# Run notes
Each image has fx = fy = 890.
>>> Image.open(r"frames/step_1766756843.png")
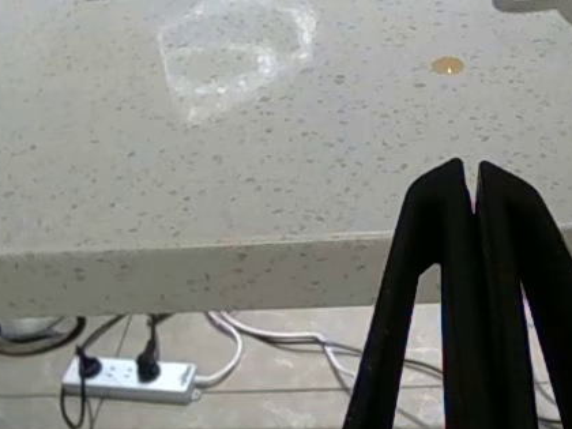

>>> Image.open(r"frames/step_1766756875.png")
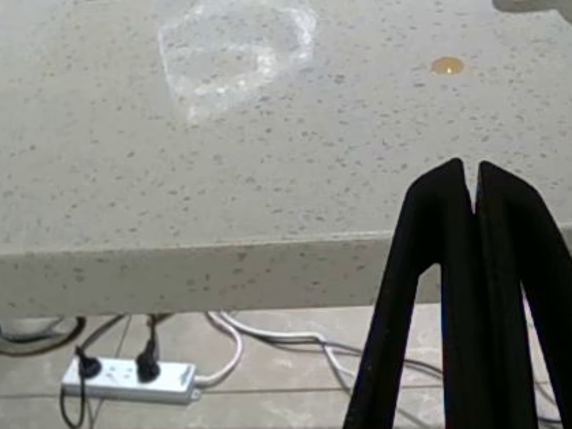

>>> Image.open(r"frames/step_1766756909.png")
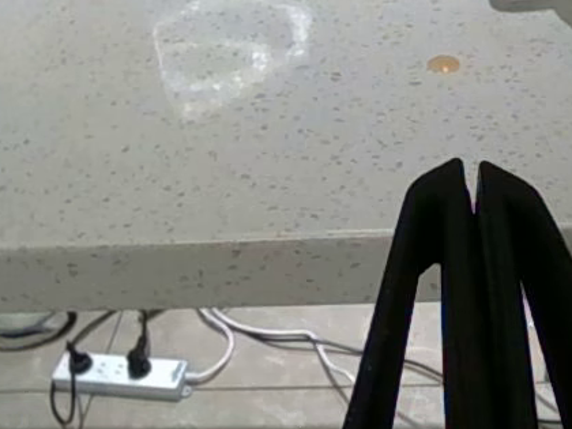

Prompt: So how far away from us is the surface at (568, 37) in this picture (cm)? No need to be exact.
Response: 42 cm

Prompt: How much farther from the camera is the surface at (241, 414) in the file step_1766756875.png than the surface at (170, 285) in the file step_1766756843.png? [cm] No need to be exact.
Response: 102 cm

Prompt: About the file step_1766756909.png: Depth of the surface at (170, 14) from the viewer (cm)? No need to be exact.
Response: 49 cm

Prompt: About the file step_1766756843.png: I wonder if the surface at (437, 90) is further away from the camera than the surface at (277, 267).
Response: Yes

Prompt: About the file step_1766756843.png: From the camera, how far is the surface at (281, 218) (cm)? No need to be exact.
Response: 35 cm

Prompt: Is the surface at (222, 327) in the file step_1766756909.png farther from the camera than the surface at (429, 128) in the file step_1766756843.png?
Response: Yes

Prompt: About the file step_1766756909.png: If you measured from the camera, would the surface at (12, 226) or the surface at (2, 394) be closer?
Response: The surface at (12, 226)

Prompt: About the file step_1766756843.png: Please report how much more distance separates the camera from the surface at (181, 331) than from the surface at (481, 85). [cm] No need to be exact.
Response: 110 cm

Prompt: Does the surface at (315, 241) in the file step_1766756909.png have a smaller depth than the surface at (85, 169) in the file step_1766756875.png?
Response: Yes

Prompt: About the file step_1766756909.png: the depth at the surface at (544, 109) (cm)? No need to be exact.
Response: 38 cm

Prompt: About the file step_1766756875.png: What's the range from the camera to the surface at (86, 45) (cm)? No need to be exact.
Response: 48 cm

